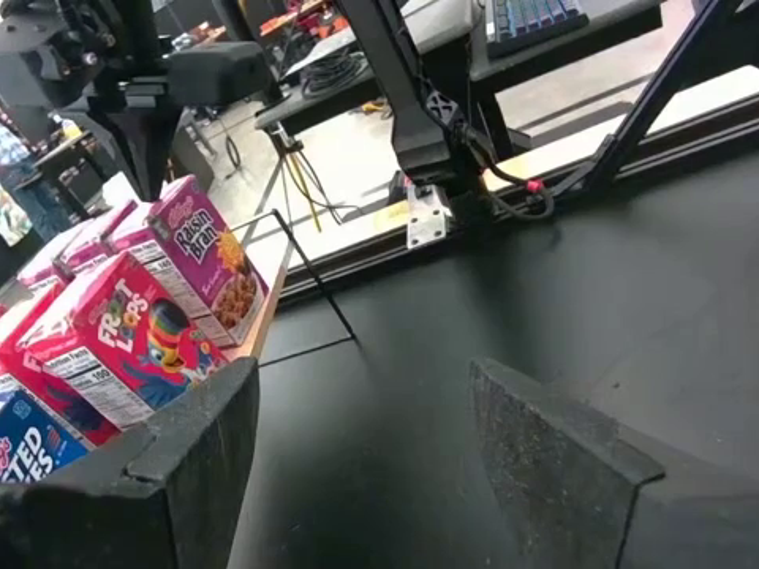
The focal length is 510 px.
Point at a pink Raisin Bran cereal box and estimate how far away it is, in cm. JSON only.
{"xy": [188, 250], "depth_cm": 37.7}
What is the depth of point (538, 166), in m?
0.66
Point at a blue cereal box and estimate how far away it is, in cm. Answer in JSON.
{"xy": [8, 448], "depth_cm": 21.8}
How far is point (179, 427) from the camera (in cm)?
7.1
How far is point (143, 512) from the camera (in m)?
0.05
